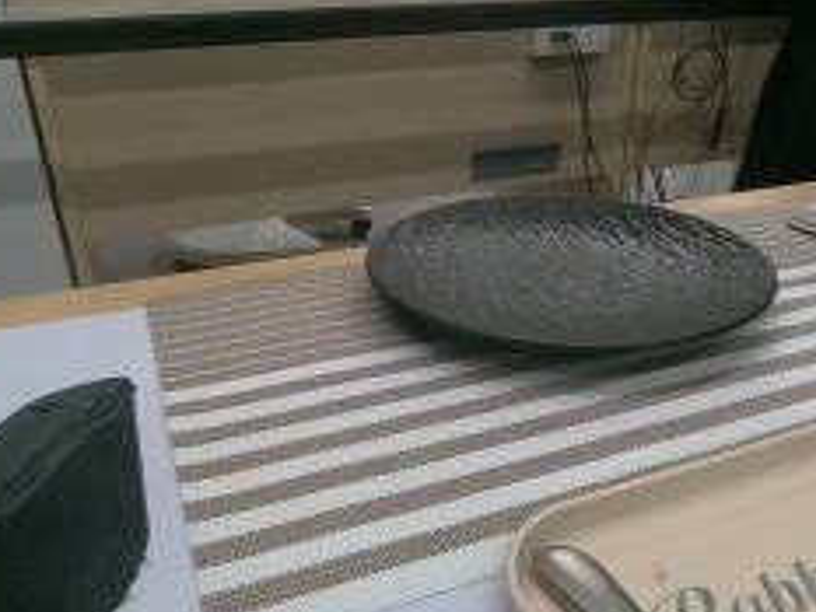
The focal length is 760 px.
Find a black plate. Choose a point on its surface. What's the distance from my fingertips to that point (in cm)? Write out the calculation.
Where the fingertips would meet: pixel (479, 409), depth ~ 11.4 cm
Black plate: pixel (555, 271), depth ~ 41.7 cm
Forward = object depth - fingertip depth = 41.7 - 11.4 = 30.3 cm
Right of the fingertips ~ 6.7 cm
Down from the fingertips ~ -5.6 cm
Straight-line distance = sqrt(forward**2 + right**2 + down**2) = sqrt(30.3**2 + 6.7**2 + (-5.6)**2) = 31.5 cm
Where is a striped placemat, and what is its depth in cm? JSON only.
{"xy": [379, 438], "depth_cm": 29.2}
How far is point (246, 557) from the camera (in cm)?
23.6
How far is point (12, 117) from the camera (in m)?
1.20
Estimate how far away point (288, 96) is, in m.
1.39
